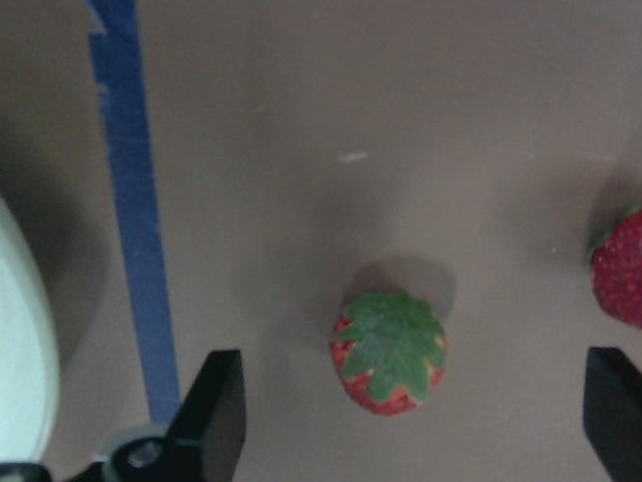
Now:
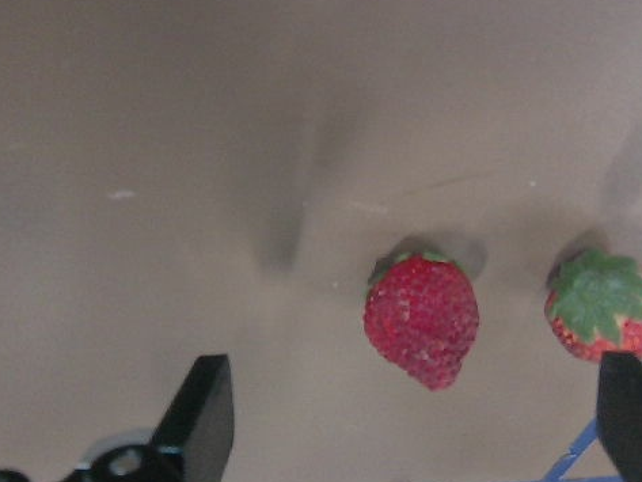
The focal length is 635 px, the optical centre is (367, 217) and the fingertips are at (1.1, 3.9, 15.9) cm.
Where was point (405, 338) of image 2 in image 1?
out of view
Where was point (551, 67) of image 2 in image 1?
out of view
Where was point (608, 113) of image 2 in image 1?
out of view
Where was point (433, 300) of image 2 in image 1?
out of view
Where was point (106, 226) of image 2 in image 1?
[336, 194]
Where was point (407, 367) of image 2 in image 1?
out of view
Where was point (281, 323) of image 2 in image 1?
[495, 298]
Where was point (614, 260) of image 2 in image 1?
out of view
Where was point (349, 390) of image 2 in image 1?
[558, 374]
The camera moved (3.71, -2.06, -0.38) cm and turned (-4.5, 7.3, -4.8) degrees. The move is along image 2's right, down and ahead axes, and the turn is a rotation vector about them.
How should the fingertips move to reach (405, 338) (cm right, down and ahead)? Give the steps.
Match in image 1: out of view, so can't triangulate
Depth ≈ 16.2 cm
Right of the camera = (x - centre x) * depth / focal length = (405 - 367) * 16.2 / 635 = 1.0 cm
Down from the camera = (y - centre y) * depth / focal length = (338 - 217) * 16.2 / 635 = 3.1 cm
From the fingertips = (right, down, depth) - fingertips = (1.0, 3.1, 16.2) - (1.1, 3.9, 15.9) = (-0.1, -0.8, 0.3) cm
Would the fingertips close on that exact spot? yes
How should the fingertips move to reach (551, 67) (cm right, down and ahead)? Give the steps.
Match in image 1: out of view, so can't triangulate
Depth ≈ 14.3 cm
Right of the camera = (x - centre x) * depth / focal length = (551 - 367) * 14.3 / 635 = 4.1 cm
Down from the camera = (y - centre y) * depth / focal length = (67 - 217) * 14.3 / 635 = -3.4 cm
From the fingertips = (right, down, depth) - fingertips = (4.1, -3.4, 14.3) - (1.1, 3.9, 15.9) = (3.0, -7.3, -1.6) cm
Would the fingertips close on that exact spot? no
